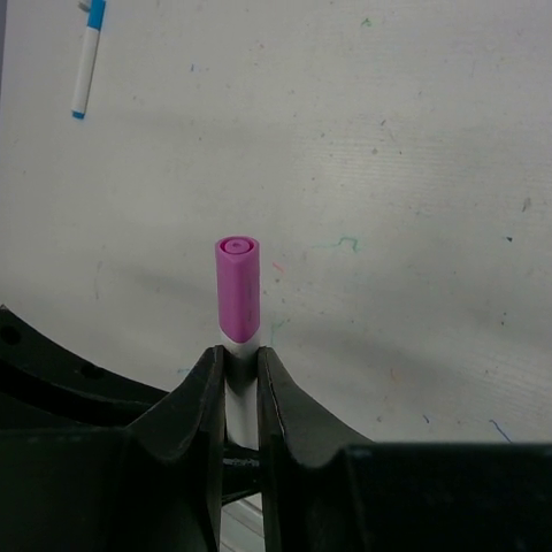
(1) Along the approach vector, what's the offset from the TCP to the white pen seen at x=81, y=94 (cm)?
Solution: 38.0
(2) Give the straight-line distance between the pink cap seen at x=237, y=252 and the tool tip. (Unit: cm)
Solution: 4.0
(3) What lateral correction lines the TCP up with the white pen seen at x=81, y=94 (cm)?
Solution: 17.5 left
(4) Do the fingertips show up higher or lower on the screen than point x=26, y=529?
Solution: higher
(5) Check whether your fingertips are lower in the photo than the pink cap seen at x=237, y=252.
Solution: yes
